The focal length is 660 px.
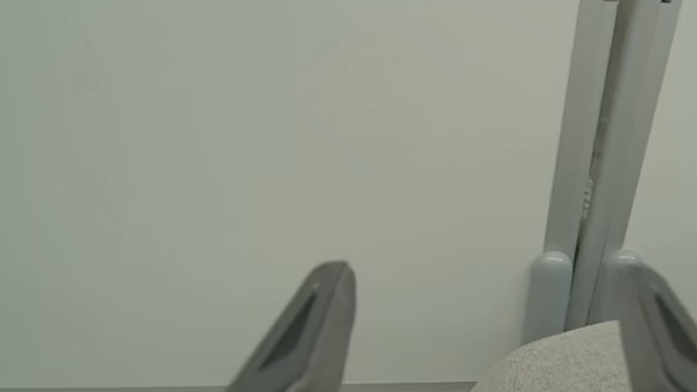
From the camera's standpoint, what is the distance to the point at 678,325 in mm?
84

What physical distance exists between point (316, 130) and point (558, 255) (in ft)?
0.804

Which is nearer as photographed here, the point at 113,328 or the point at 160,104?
the point at 160,104

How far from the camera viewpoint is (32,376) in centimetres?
67.8

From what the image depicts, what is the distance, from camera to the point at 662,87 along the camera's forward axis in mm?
531

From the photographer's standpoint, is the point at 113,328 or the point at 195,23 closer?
the point at 195,23

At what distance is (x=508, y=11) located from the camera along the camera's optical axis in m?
0.518

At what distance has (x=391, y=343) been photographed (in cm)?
64.5

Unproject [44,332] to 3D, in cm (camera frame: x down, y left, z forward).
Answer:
(13.0, 28.2, 65.6)

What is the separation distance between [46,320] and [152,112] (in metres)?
0.236

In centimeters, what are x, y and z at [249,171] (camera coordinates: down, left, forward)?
(-2.0, 8.2, 58.1)

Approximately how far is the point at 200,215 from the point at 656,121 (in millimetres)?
401

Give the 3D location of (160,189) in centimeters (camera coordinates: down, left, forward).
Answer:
(-0.3, 15.6, 59.2)

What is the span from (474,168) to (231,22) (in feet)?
0.729

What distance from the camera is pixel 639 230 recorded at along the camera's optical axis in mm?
583

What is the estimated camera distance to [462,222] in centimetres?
58.8

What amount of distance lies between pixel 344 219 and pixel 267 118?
10.6cm

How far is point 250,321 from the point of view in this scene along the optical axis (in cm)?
64.1

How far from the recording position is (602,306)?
0.615 m

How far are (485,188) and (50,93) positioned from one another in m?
0.354
